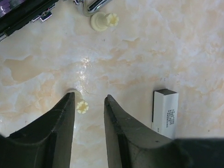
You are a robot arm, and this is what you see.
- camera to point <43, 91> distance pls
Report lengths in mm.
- around 233 mm
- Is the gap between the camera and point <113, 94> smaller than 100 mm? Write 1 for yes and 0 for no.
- 0
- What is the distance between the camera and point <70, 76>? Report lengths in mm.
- around 246 mm
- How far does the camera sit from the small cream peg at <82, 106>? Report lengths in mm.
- around 225 mm
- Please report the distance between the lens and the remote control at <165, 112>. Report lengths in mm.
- around 306 mm
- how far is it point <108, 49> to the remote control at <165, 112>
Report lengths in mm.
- around 127 mm
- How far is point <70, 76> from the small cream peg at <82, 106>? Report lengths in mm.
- around 44 mm
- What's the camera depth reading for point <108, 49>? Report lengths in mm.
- around 264 mm
